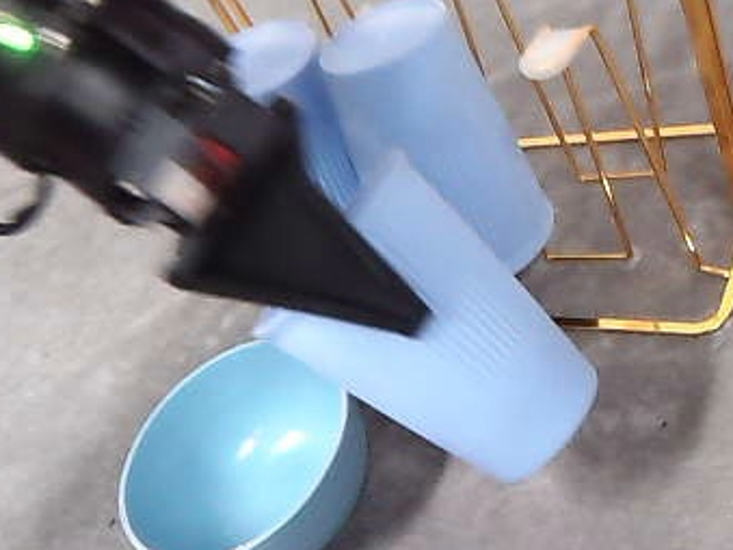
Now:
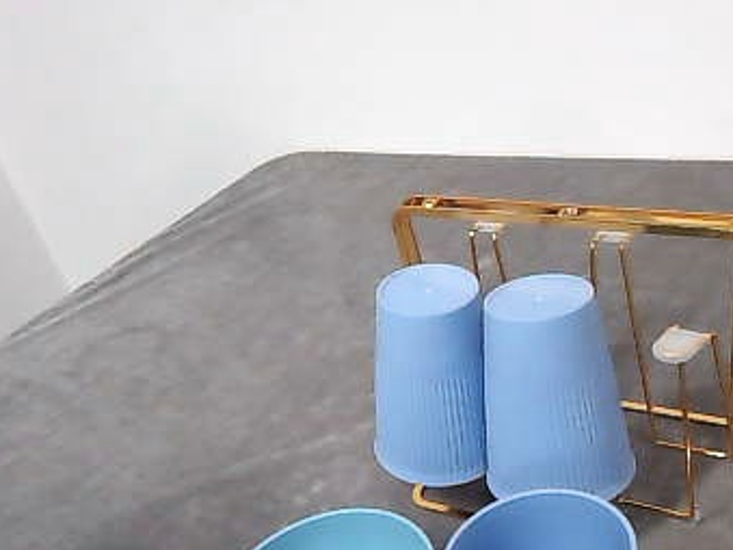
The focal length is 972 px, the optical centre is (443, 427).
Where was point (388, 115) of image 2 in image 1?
out of view
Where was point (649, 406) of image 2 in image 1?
[561, 137]
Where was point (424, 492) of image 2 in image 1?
hidden
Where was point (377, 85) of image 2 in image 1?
out of view
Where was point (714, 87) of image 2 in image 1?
out of view
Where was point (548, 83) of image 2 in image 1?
out of view
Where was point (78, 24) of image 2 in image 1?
out of view
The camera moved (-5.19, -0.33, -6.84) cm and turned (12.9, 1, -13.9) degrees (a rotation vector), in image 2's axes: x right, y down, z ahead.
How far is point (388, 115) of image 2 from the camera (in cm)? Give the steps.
Same point in image 1: out of view, so can't triangulate
Depth ≈ 107.3 cm
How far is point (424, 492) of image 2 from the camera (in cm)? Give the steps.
Same point in image 1: hidden, so can't triangulate
Depth ≈ 62.1 cm
